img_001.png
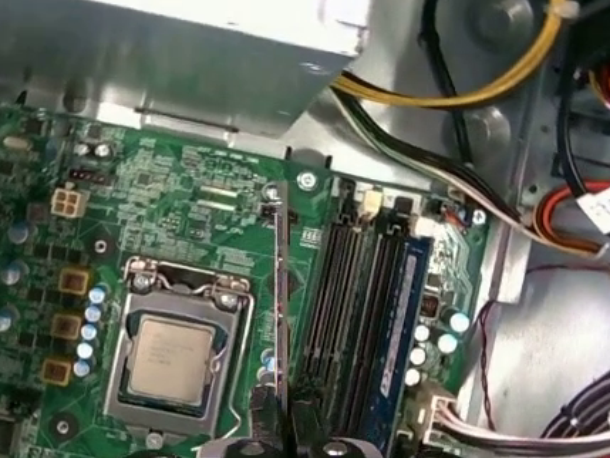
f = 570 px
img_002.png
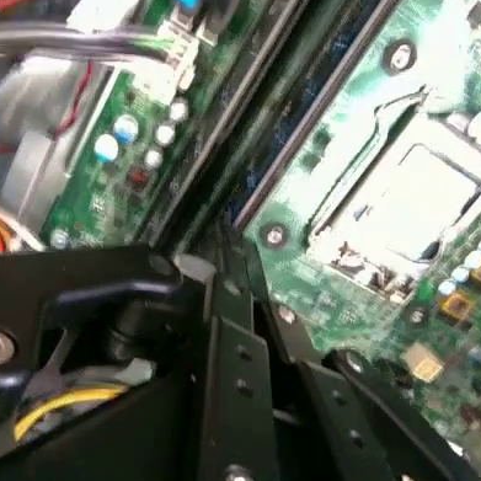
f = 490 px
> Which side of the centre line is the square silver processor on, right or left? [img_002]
right
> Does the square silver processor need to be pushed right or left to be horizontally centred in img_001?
right
